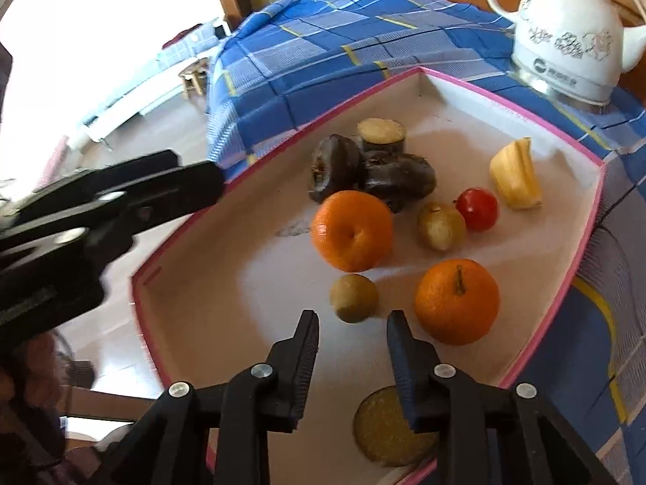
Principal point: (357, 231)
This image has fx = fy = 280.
**Report the vector from the camera to the white electric kettle as three numbers in cm, with axes x right, y down, z forward.**
(21.8, -21.0, 19.8)

